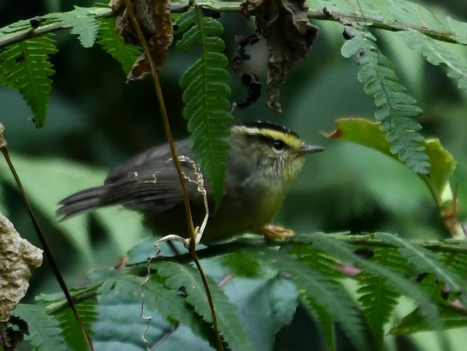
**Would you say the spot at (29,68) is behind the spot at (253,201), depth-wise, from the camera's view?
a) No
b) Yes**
a

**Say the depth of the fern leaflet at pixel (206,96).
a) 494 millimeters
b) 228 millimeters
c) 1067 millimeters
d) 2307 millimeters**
a

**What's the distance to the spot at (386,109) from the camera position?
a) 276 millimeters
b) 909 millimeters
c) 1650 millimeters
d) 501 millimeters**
d

